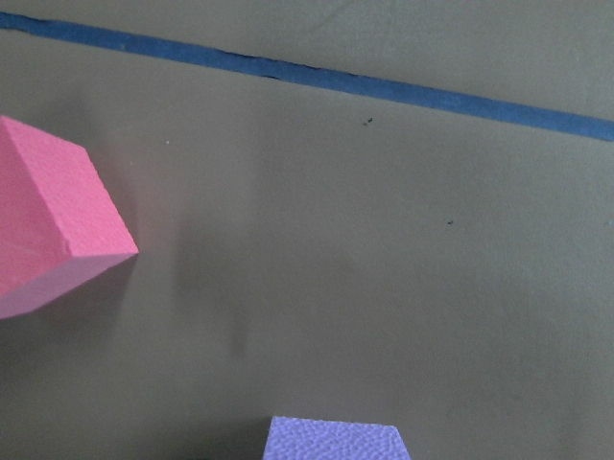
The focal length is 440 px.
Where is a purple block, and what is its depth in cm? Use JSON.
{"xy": [295, 438], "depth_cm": 18.3}
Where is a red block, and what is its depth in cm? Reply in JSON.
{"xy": [64, 234], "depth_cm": 15.7}
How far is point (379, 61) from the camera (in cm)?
20.3
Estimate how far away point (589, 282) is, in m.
0.202
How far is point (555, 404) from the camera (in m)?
0.201
